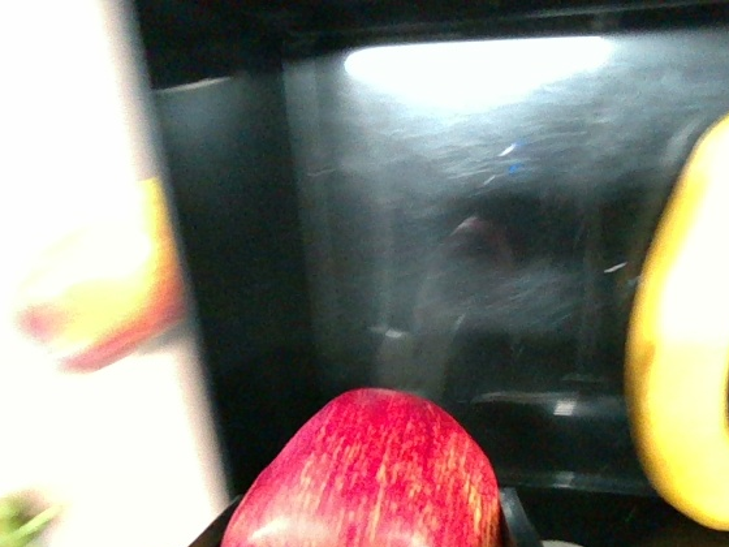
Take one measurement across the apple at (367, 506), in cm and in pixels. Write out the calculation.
Real span ≈ 6.4 cm
Endpoints: (240, 506), (499, 506)
Apparent span = 499 − 240 = 259 px
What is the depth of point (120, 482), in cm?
35.4
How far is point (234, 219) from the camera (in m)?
0.193
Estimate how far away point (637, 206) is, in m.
0.214
